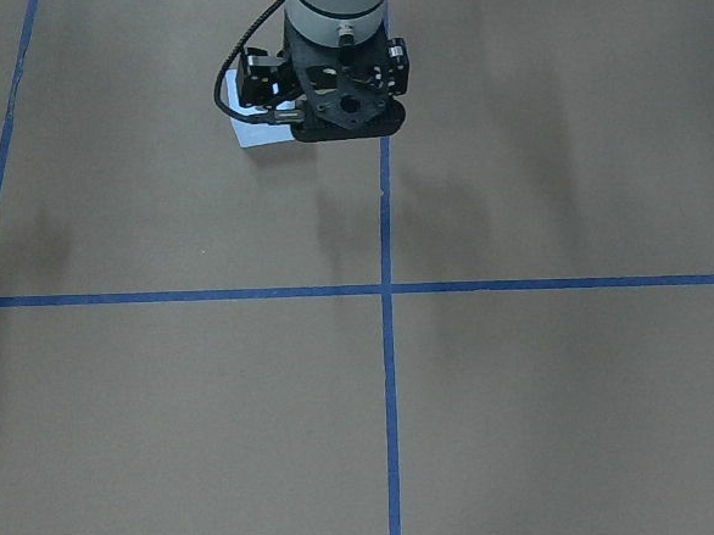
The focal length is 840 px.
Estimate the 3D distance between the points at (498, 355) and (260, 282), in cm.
24.6
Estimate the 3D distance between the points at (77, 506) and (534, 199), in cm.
51.6
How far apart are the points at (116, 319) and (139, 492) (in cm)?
16.3
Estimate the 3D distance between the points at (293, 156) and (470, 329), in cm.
26.1
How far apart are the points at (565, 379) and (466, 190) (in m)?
0.22
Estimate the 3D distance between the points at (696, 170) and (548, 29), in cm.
23.1
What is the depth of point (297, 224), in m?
0.85
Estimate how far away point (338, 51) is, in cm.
63.0
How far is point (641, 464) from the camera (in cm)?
77.8
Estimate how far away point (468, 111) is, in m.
0.92
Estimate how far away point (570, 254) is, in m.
0.86
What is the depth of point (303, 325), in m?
0.82
